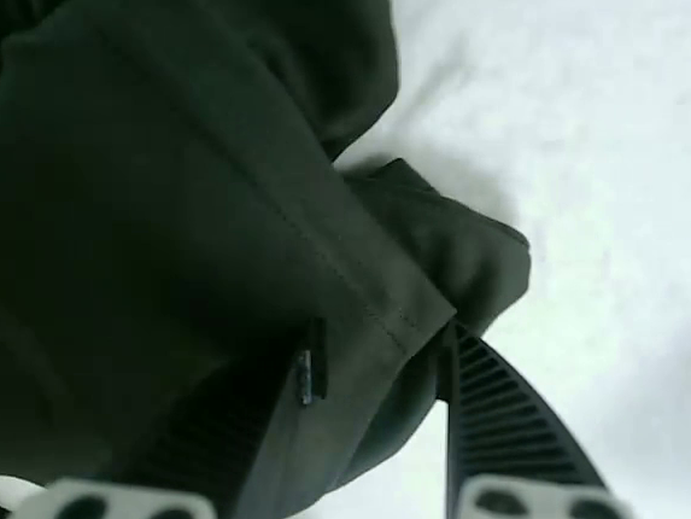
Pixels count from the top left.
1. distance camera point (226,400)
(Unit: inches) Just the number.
4.1
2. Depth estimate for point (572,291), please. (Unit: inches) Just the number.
6.6
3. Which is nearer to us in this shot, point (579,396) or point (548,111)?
point (548,111)
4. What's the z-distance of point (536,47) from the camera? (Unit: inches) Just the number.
5.4
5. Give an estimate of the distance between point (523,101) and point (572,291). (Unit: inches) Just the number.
2.5
